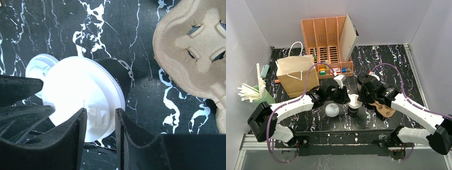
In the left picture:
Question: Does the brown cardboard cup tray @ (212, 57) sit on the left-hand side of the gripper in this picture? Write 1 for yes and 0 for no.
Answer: 0

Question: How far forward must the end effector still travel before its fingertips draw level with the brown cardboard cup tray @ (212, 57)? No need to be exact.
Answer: 3 in

